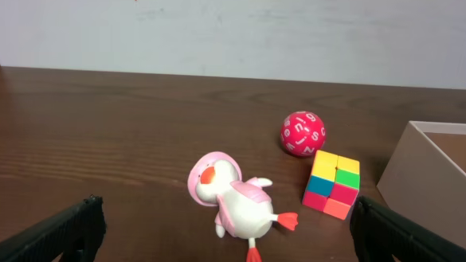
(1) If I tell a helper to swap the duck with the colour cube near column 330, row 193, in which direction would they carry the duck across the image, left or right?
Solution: right
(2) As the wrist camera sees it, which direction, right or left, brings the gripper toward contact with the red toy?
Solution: right
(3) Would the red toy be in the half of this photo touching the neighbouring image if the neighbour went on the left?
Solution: no
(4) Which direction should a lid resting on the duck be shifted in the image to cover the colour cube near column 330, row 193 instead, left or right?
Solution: right
